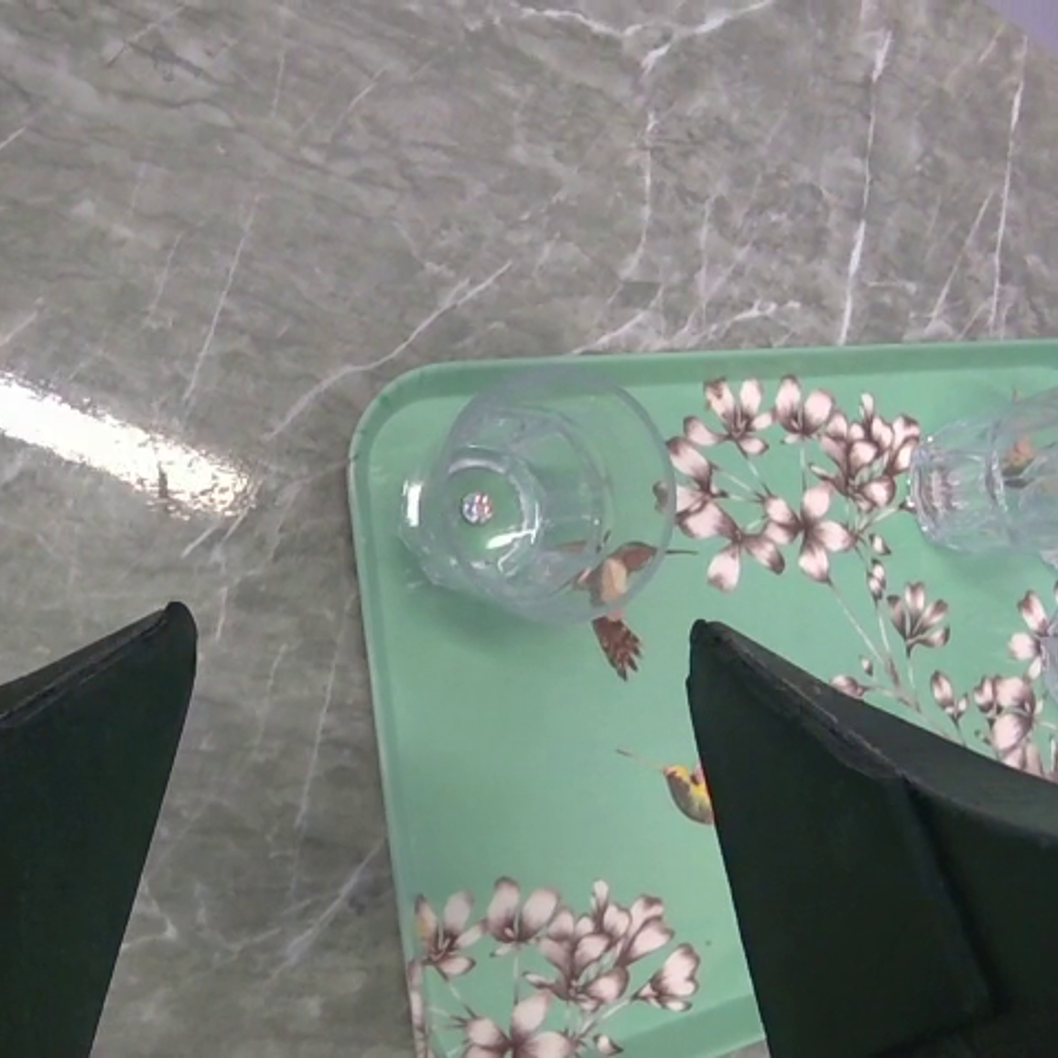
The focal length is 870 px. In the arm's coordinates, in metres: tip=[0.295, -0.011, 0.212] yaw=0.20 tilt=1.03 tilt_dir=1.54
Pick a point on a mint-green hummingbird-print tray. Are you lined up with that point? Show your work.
Mint-green hummingbird-print tray: at (567, 915)
Where the gripper would land if it went straight down: (274, 628)
Gap right in the picture ≈ 0.128 m
Gap up in the picture ≈ -0.121 m
Picture right, in the arm's axes = (cos(yaw), sin(yaw)) = (cos(0.20), sin(0.20)) = (0.980, 0.199)
Picture up, in the arm's axes = (-sin(yaw), cos(yaw)) = (-0.199, 0.980)
Move = gap right × picture right + gap up × picture up = 0.128 × (0.980, 0.199) + (-0.121) × (-0.199, 0.980) = (0.150, -0.093) m
New position = tip + move = (0.295, -0.011) + (0.150, -0.093) = (0.445, -0.104) m
Length of the move = √(0.150² + (-0.093)²) = 0.176 m
Lined up (within 0.02 m)? 0.176 ≥ 0.02, so no
